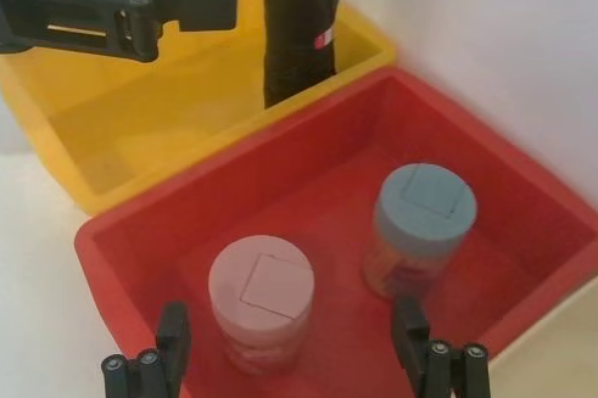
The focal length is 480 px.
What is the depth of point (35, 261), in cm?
32.0
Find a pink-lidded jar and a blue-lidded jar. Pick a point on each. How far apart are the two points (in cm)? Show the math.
Pink-lidded jar: pixel (260, 295), depth ≈ 21.6 cm
Blue-lidded jar: pixel (426, 223), depth ≈ 23.6 cm
Difference across the image ≈ 8.8 cm
Depth difference = 23.6 - 21.6 = 2.0 cm
Distance = sqrt(difference across the image^2 + depth difference^2) = sqrt(8.8^2 + 2.0^2) = 9.0 cm
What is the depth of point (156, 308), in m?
0.299
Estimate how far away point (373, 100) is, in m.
0.326
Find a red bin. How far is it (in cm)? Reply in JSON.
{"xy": [340, 351], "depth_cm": 28.3}
